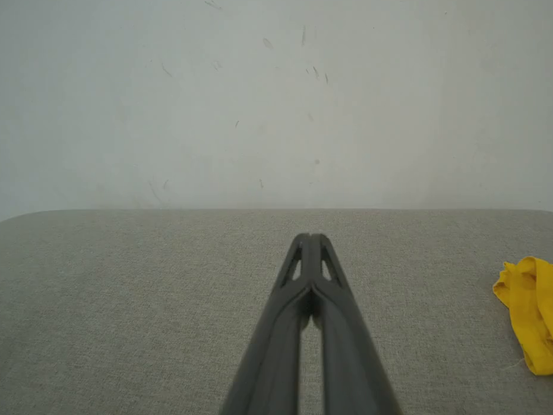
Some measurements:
What's the camera depth reading for the point at <361, 137>, in millimetres? Tell me briefly.
Depth: 543 millimeters.
Is the point at <73, 98> further away from the camera than the point at <540, 115>? Return a boolean.
True
which of the point at <131, 26> and the point at <94, 172> does the camera see from farther away
Tell me briefly.
The point at <94, 172> is further.
Which object has the greater depth, the point at <299, 167> or the point at <120, 227>? Tell me briefly.
The point at <299, 167> is farther.
Calculate the distance from the point at <94, 172> to the point at <361, 137>. In millimetres, please. Tell me briefly.
About 634 millimeters apart.
What is the direct line distance between the point at <131, 26> and the point at <120, 227>, in millimetres? Tell me briefly.
Somewhere around 362 millimeters.
How much is the distance from the point at <299, 167> to the point at <73, 98>, in millimetres? Tell me briefly.
501 millimeters
